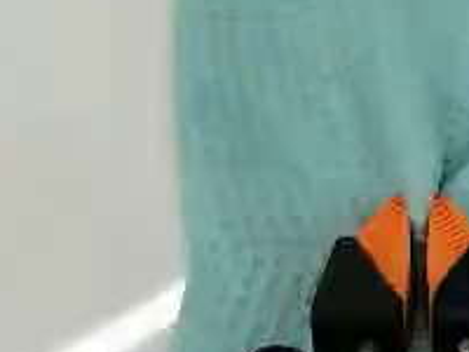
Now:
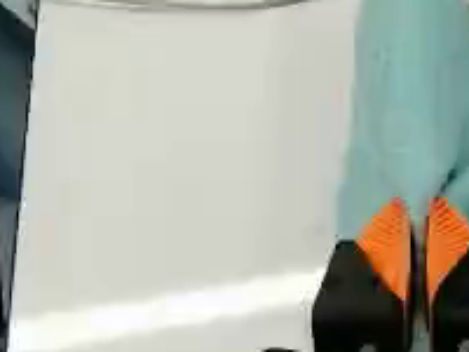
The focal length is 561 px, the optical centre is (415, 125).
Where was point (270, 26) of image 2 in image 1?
out of view
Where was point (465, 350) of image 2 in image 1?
on the gripper
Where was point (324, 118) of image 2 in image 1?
out of view
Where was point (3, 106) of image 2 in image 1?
out of view
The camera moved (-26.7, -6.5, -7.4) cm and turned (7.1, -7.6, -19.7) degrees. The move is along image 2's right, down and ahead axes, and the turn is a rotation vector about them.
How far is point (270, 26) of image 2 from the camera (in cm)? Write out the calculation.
Same point in image 1: out of view, so can't triangulate
Estimated depth ~ 37.4 cm
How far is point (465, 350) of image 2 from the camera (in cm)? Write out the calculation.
Same point in image 1: it moves with the camera, so can't triangulate
Estimated depth ~ 12.9 cm
